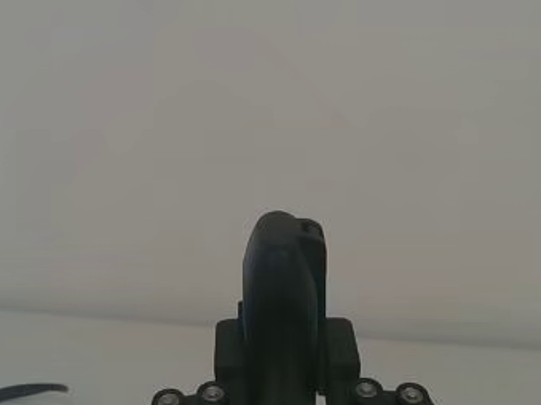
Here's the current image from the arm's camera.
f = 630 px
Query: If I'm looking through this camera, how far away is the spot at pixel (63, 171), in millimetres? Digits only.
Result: 704
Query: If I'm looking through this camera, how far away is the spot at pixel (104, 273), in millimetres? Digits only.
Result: 736
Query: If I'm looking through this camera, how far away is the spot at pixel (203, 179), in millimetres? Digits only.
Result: 646
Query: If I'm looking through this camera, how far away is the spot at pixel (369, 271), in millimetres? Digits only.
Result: 620
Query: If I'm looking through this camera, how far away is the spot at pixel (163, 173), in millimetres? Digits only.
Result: 660
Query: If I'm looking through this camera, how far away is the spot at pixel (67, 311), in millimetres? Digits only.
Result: 781
